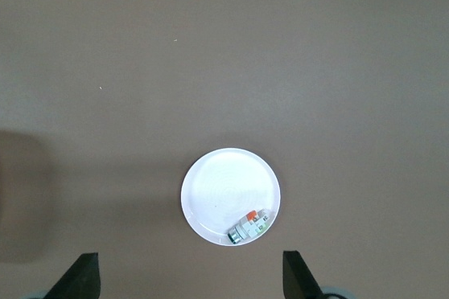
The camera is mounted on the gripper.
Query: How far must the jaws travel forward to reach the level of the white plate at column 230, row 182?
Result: 42.0 cm.
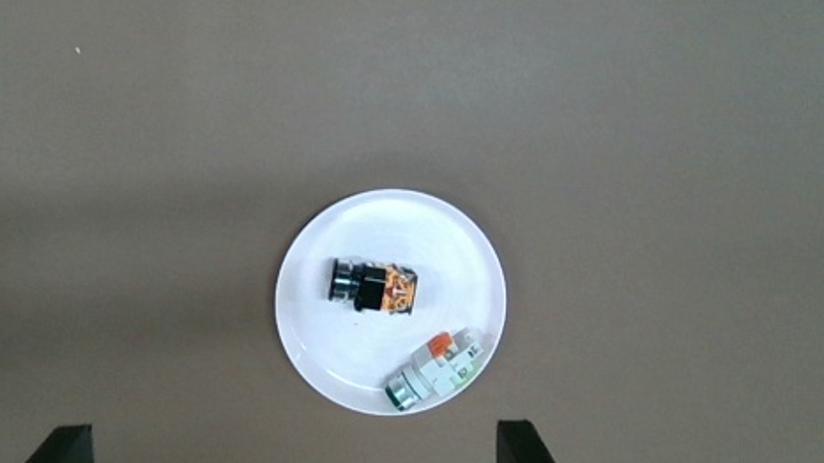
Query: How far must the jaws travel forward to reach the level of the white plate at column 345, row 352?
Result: 38.6 cm.
